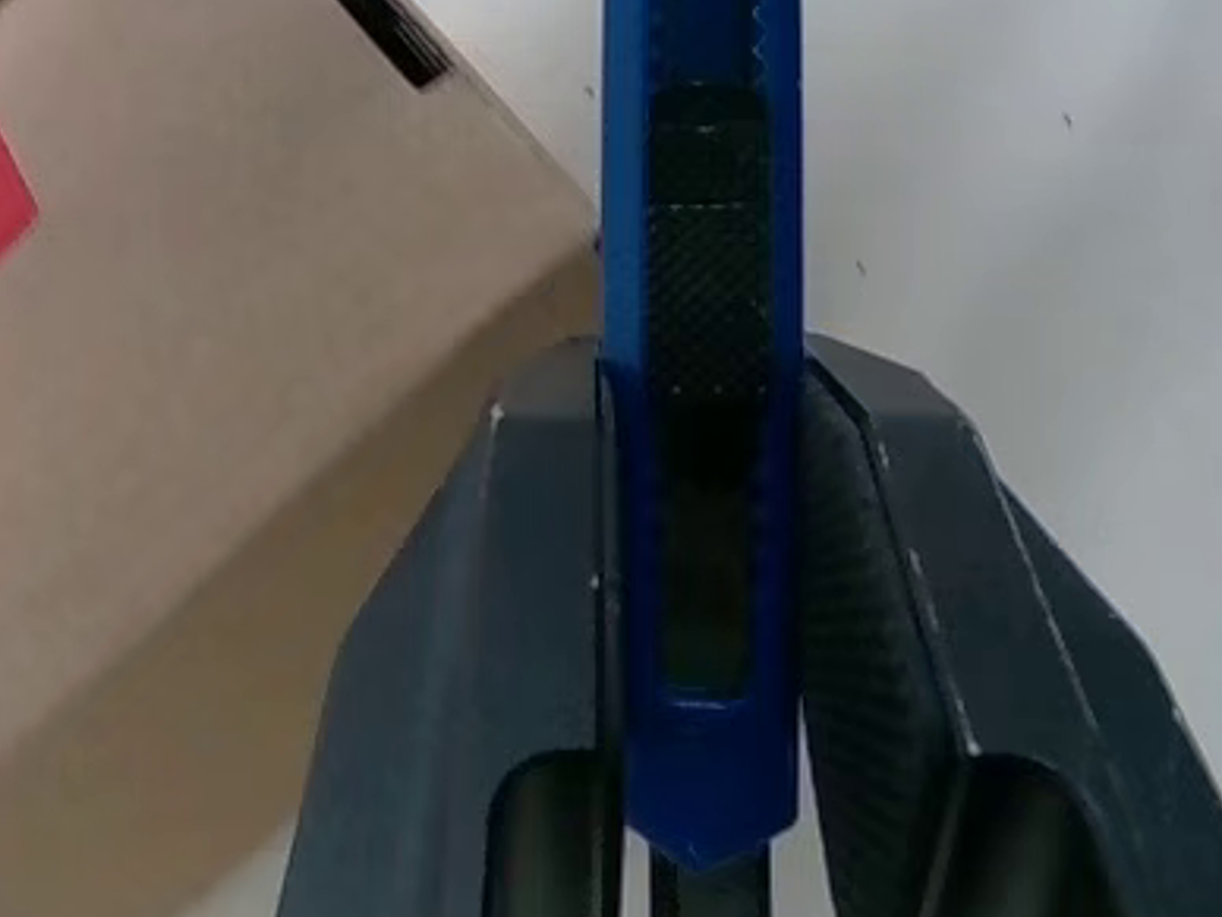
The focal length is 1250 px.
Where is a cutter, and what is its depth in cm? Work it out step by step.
Location: (700, 143)
Edges: (603, 202), (801, 203)
Apparent size = sqrt((801 - 603)^2 + (203 - 202)^2) = 198 px
Real size ≈ 1.5 cm
Distance from the camera = focal length * real size / apparent size = 1250 * 1.5 / 198 = 9.5 cm
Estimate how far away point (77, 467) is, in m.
0.119
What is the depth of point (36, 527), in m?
0.118
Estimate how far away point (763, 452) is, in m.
0.087
